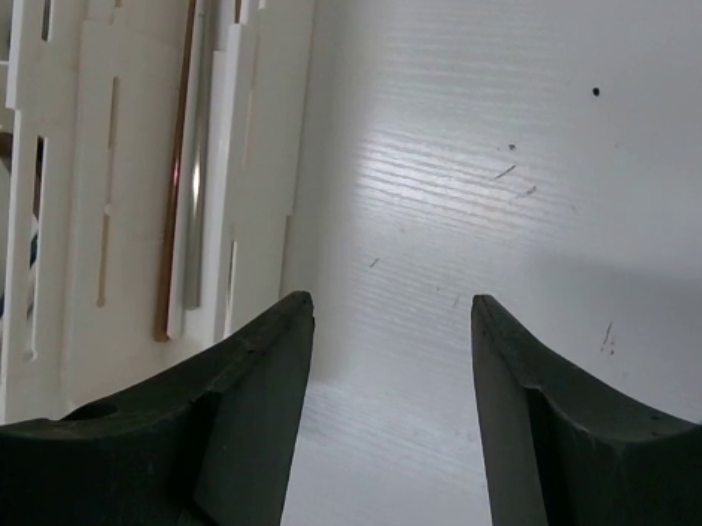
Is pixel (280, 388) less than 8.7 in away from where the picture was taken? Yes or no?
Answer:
Yes.
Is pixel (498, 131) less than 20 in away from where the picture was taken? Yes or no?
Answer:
Yes.
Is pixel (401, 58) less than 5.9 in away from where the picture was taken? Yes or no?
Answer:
No.
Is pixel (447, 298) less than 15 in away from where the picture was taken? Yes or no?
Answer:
Yes.
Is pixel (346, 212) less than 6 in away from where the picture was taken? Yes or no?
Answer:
No.
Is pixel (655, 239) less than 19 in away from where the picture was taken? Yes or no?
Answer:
Yes.
